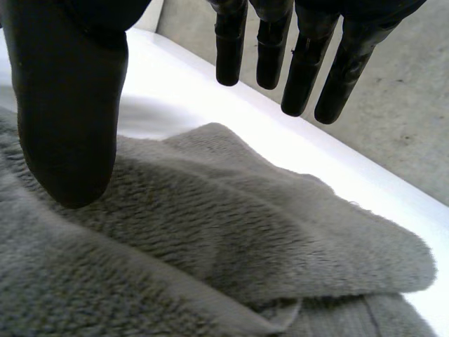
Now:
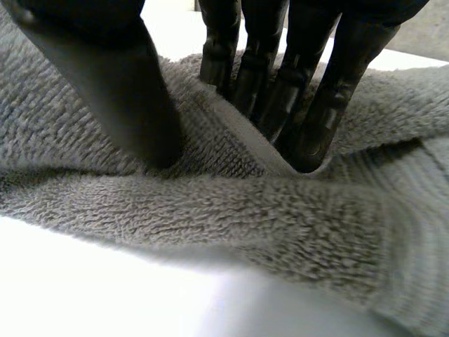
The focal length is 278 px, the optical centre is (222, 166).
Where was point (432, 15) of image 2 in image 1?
[354, 113]
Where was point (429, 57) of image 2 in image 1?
[347, 145]
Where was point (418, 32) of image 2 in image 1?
[343, 123]
